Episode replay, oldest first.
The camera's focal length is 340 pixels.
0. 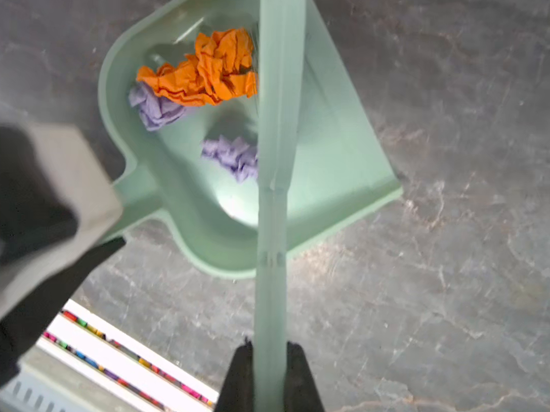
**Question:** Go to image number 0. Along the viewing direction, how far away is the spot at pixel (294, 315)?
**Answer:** It's roughly 246 mm from the lens.

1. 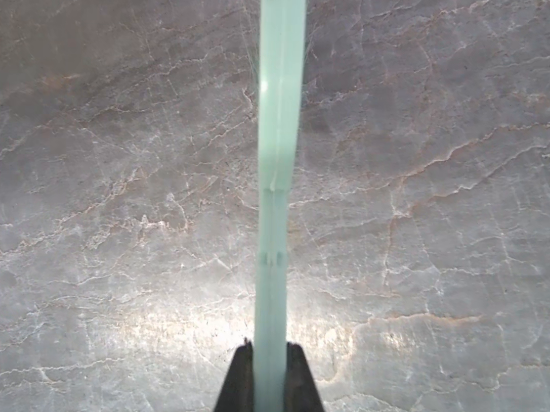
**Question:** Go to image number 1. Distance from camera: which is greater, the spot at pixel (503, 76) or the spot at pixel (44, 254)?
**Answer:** The spot at pixel (44, 254) is the more distant one.

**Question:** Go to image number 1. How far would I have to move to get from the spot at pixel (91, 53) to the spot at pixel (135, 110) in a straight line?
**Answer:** The distance is about 55 mm.

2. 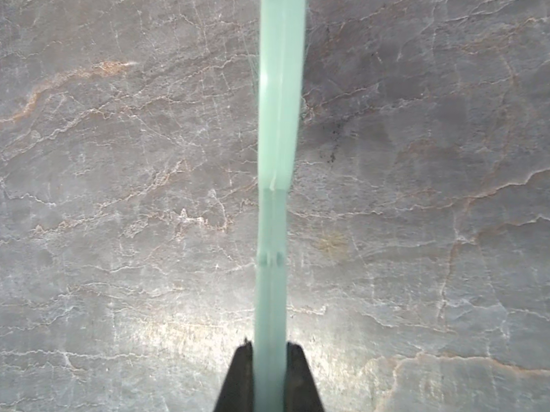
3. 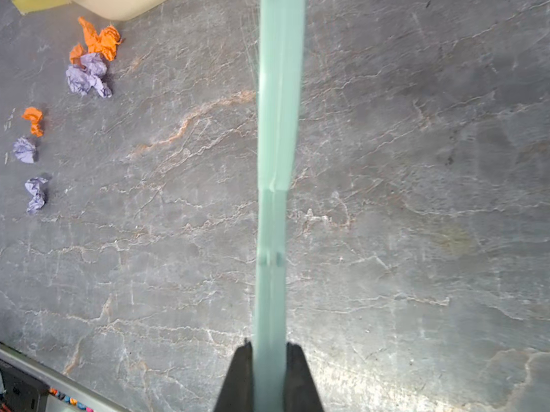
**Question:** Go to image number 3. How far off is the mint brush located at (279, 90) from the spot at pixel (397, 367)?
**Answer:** approx 231 mm

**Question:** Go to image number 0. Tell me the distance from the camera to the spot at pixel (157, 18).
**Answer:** 168 mm or so.

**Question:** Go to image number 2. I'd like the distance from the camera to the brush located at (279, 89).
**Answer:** Close to 76 mm.

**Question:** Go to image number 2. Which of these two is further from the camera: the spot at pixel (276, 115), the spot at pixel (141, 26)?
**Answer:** The spot at pixel (141, 26), it's more distant.

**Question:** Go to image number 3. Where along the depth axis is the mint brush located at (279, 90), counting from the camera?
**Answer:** Estimated at 76 mm.

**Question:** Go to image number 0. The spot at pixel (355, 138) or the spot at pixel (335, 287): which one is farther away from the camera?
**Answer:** The spot at pixel (335, 287) is further.

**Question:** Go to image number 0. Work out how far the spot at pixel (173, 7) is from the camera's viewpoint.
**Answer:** Depth: 169 mm.

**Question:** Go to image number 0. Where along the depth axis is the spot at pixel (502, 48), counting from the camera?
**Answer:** The depth is 173 mm.

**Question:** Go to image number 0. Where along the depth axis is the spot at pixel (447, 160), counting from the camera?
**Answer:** The spot at pixel (447, 160) sits about 197 mm away.

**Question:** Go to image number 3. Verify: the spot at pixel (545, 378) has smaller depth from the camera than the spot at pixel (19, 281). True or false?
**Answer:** True.

